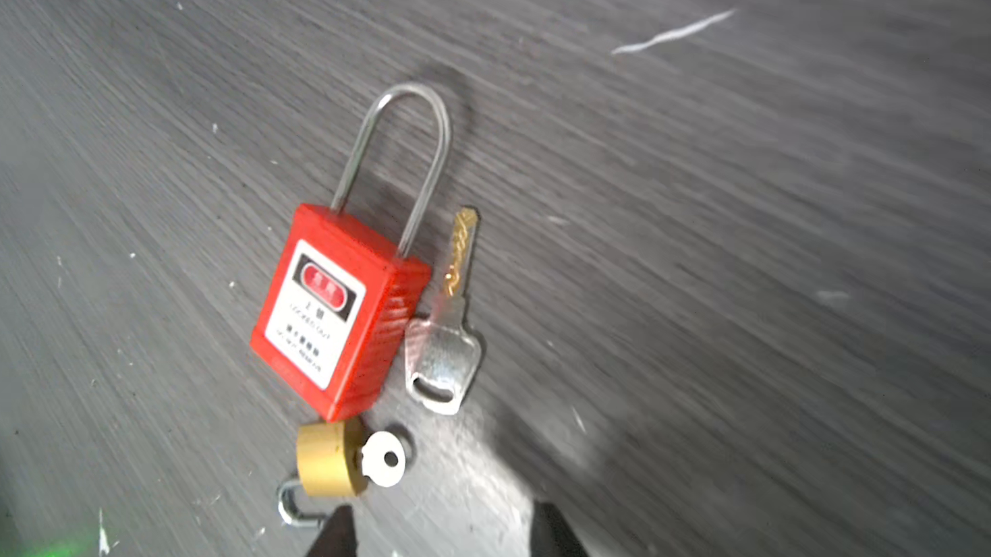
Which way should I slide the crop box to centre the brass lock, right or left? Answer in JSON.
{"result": "left"}
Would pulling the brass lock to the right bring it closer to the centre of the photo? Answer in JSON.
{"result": "yes"}
